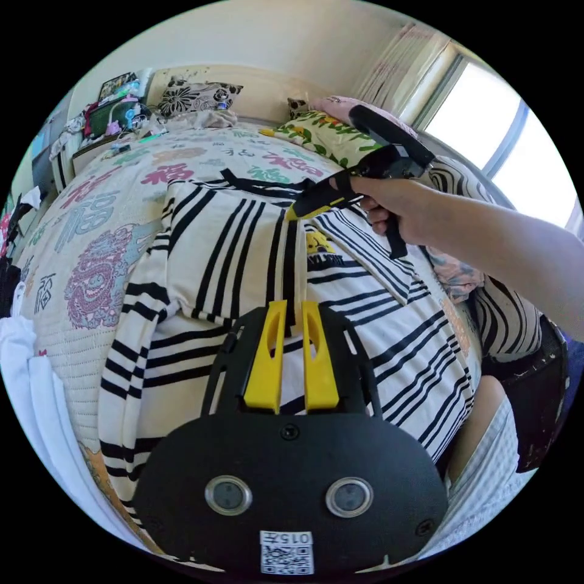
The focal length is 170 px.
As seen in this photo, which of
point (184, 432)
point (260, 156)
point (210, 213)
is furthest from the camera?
point (260, 156)

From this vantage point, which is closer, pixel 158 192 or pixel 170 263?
pixel 170 263

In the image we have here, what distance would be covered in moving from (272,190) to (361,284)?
234mm

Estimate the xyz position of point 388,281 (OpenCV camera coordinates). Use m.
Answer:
(0.160, -0.026, 0.266)

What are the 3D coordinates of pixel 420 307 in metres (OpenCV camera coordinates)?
(0.237, 0.019, 0.270)

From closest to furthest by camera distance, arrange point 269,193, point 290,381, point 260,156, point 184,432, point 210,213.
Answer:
point 184,432
point 290,381
point 210,213
point 269,193
point 260,156

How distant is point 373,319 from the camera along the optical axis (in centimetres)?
21.4

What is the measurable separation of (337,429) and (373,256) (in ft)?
0.990

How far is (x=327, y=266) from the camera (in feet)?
0.749

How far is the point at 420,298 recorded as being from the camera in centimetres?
28.4

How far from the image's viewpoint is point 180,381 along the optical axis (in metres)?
0.115

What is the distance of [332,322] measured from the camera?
3.91 inches

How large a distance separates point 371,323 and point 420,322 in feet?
0.416

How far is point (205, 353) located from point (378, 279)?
26.5cm

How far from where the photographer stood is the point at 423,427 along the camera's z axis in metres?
0.154

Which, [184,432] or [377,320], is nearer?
[184,432]

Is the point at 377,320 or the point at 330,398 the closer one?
the point at 330,398

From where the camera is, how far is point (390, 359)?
190 millimetres

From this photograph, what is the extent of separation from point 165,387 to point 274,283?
140 millimetres

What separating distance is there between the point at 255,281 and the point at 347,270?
14.1cm

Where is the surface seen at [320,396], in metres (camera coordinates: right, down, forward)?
(0.010, 0.040, 0.062)

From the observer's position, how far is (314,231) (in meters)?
0.252

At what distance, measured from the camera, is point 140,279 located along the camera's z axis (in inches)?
5.15
